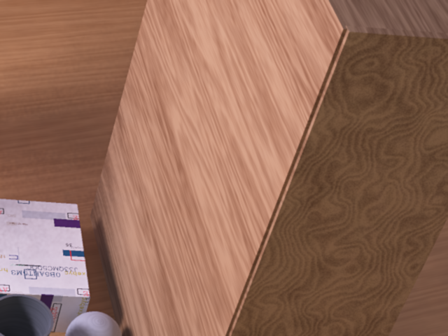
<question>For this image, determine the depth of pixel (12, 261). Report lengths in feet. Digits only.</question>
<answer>5.0</answer>
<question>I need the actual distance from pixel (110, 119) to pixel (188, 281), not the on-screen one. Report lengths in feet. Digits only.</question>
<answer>1.9</answer>
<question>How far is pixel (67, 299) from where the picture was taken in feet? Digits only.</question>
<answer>4.9</answer>
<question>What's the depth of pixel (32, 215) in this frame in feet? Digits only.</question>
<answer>5.2</answer>
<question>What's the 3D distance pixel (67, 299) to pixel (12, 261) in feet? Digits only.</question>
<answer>0.3</answer>
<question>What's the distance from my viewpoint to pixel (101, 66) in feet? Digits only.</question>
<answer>6.5</answer>
